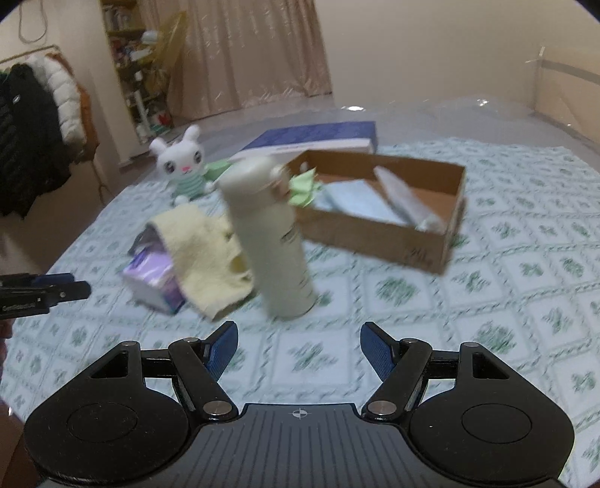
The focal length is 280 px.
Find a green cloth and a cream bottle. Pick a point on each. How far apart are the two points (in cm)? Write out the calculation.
Green cloth: pixel (304, 188), depth ≈ 43.6 cm
Cream bottle: pixel (270, 241), depth ≈ 26.5 cm
Gap in the image plane ≈ 10.2 cm
Depth gap = 43.6 − 26.5 = 17.1 cm
Total distance = √(gap in the image plane² + depth gap²) = √(10.2² + 17.1²) = 19.9 cm
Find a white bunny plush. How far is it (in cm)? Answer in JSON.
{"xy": [184, 166], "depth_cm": 59.6}
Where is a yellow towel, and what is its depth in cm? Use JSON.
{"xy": [203, 244], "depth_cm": 38.5}
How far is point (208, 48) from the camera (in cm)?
166.4
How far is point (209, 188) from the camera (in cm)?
66.9
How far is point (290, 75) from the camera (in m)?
1.793
